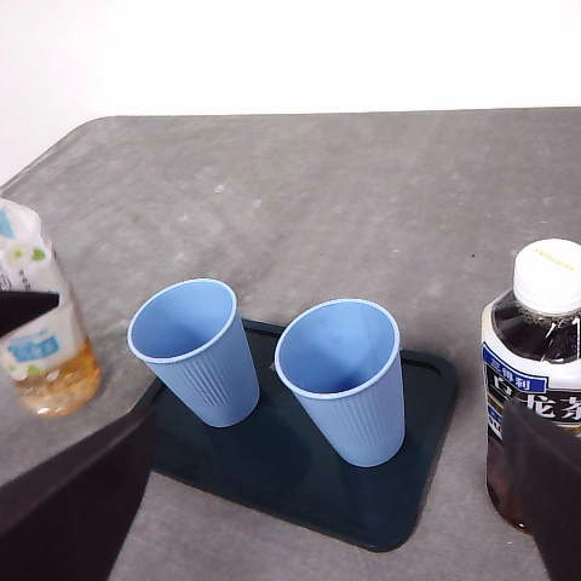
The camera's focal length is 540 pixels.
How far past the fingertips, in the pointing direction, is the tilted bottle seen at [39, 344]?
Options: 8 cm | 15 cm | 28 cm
28 cm
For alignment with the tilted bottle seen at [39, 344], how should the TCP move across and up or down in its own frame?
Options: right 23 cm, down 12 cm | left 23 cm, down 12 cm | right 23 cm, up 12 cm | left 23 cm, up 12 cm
left 23 cm, down 12 cm
